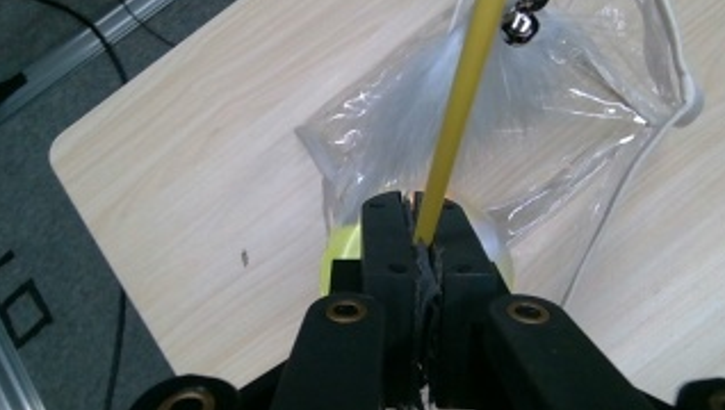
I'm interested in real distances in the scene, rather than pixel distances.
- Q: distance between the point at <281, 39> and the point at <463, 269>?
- 44.4 cm
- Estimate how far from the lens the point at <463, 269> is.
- 8.9 cm
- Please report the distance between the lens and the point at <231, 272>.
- 45.4 cm
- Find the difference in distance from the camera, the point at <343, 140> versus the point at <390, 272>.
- 37.1 cm
